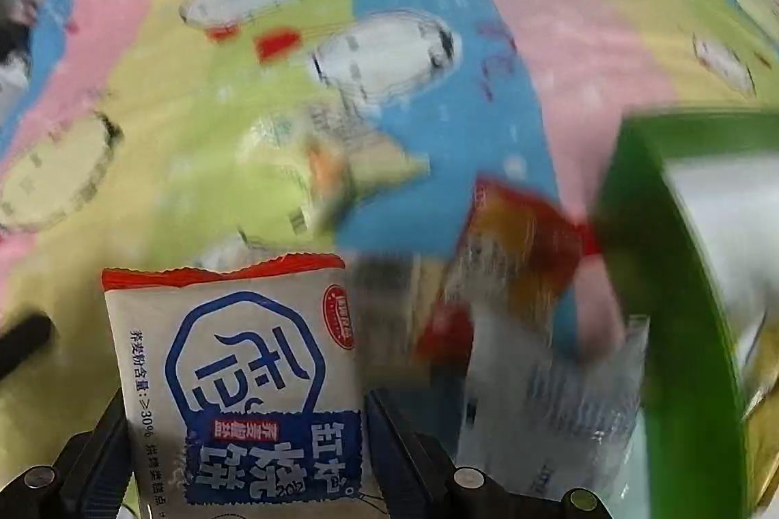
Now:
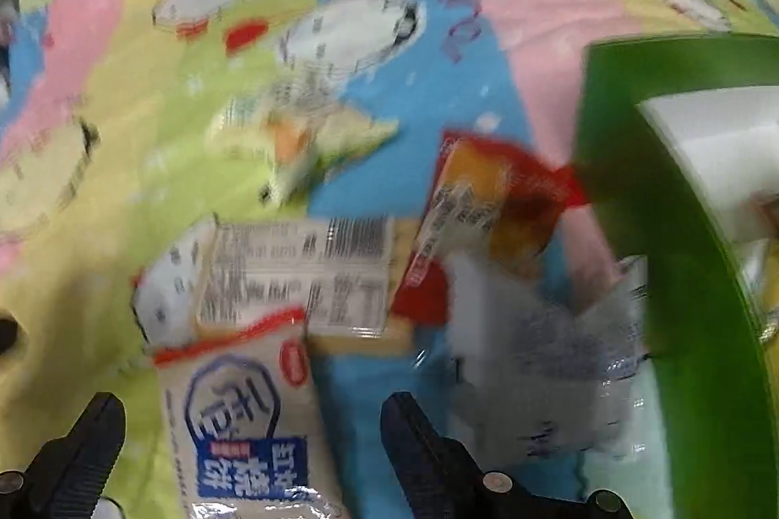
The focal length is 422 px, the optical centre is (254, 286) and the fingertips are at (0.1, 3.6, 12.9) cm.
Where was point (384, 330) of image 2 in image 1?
[404, 368]
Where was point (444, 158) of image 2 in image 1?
[475, 207]
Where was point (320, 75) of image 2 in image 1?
[355, 98]
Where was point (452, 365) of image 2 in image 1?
[466, 411]
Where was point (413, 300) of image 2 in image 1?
[436, 347]
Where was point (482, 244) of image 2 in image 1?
[503, 294]
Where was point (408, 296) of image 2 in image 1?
[432, 342]
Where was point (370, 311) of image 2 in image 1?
[393, 350]
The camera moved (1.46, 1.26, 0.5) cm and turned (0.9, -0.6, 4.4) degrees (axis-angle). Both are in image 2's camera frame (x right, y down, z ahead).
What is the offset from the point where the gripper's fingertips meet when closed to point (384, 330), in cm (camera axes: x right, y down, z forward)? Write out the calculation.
In image 1: (404, 368)
Lens distortion: too large to triangulate
Depth by eye ≈ 14.5 cm
Right of the camera ≈ 4.6 cm
Down from the camera ≈ 1.6 cm
Offset = (right, down, depth) − fingertips = (4.6, 1.6, 14.5) − (0.1, 3.6, 12.9) = (4.5, -2.0, 1.6) cm
Would the fingertips close on that exact spot? no
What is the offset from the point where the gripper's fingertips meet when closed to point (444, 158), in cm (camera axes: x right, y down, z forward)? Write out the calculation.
In image 1: (475, 207)
Lens distortion: too large to triangulate
Depth by eye ≈ 14.0 cm
Right of the camera ≈ 7.0 cm
Down from the camera ≈ -4.7 cm
Offset = (right, down, depth) − fingertips = (7.0, -4.7, 14.0) − (0.1, 3.6, 12.9) = (6.9, -8.3, 1.1) cm
Would the fingertips close on that exact spot? no
